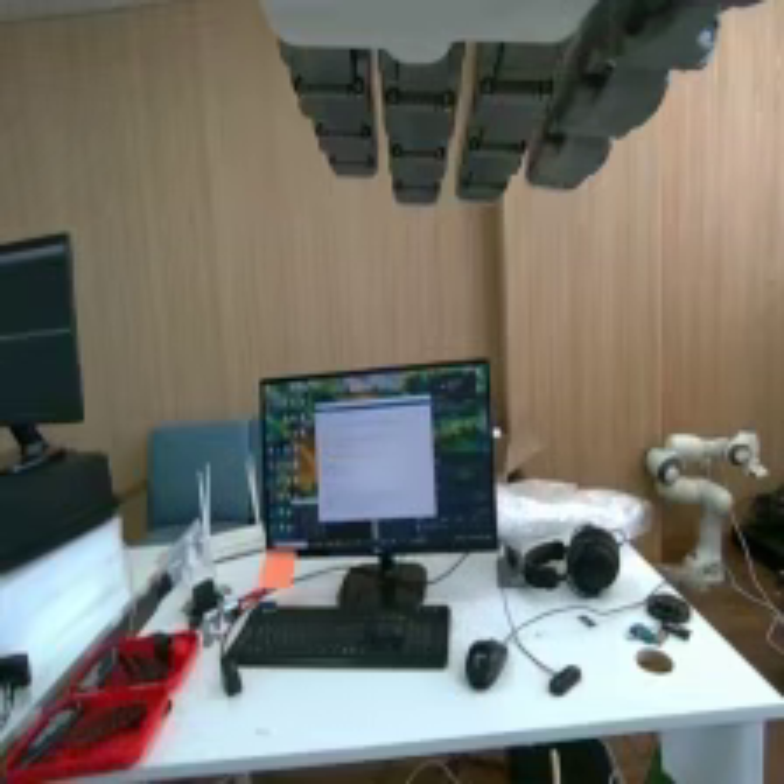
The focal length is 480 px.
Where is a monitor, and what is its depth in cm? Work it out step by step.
Pixel: (397, 460)
Edge pixels: (263, 489), (490, 479)
Size in the image = √((490 − 263)² + (489 − 479)²) = 227 px
Physical size ≈ 53.8 cm
Depth = focal length × physical size / size in the image = 480 × 53.8 / 227 = 113.8 cm
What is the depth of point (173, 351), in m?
2.83
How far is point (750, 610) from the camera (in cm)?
236.0
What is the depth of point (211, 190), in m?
2.76
